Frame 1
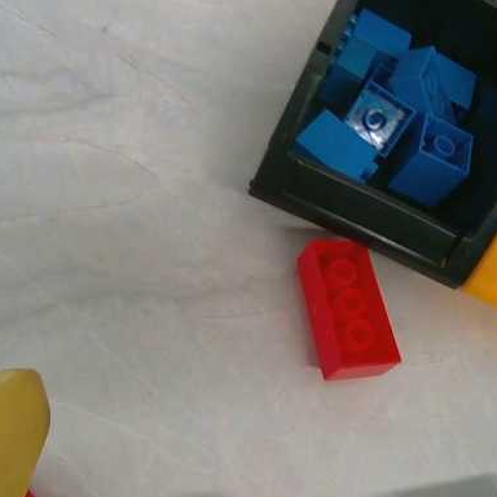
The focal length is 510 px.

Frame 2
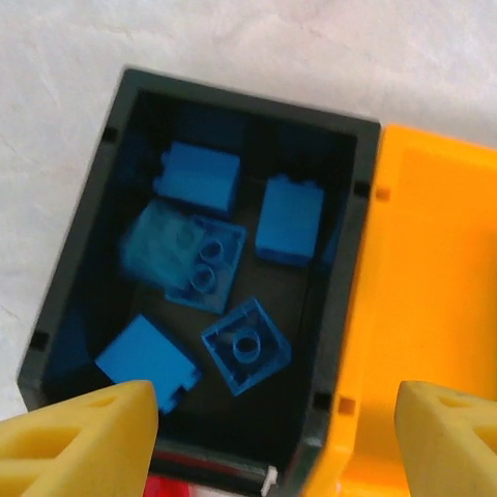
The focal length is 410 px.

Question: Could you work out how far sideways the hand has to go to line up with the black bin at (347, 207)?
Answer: right 3.1 cm

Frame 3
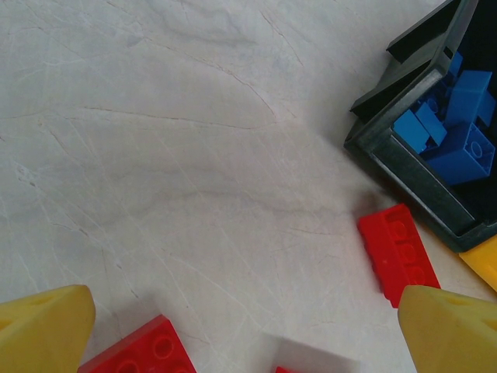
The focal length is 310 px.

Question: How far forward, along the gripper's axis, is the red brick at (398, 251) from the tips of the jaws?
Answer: 9.0 cm

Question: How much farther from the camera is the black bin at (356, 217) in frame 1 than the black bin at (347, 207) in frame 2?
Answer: 7.8 cm

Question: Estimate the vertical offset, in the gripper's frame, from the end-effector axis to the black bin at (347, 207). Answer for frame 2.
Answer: up 1.2 cm

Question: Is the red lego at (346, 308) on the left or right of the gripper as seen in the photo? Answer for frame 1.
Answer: right

